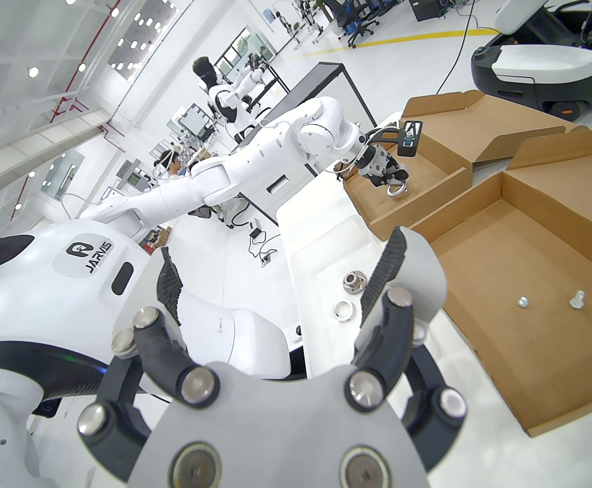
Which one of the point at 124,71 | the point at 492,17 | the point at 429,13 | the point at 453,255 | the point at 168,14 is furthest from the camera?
the point at 124,71

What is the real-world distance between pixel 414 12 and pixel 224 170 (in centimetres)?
411.3

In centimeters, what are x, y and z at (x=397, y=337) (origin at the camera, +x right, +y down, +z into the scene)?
(3.4, 3.0, 6.5)

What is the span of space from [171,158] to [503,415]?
2756 millimetres

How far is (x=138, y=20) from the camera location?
13.766 feet

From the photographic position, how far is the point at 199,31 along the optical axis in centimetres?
428.2

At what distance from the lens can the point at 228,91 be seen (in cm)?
167.2

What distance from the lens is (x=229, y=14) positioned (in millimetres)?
4147

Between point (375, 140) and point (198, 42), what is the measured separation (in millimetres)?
5832

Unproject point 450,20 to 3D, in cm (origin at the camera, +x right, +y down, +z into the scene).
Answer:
(188.9, -244.7, 221.9)

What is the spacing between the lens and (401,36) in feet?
9.31

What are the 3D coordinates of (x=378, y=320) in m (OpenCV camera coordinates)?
(0.031, 0.028, 0.074)

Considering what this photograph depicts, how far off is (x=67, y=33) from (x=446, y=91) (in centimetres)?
623.8

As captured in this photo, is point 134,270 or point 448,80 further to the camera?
point 448,80

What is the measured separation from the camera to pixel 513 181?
338 mm

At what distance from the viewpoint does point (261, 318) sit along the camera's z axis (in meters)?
0.61

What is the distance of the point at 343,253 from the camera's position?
56.9 cm

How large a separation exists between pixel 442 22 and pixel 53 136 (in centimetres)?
691.9

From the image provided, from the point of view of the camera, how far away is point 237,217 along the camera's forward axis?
3468 mm

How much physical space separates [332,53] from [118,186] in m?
5.50

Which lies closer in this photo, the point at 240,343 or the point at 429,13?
the point at 240,343

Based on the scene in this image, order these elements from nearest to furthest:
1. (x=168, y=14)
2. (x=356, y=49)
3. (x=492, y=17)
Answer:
(x=492, y=17)
(x=356, y=49)
(x=168, y=14)
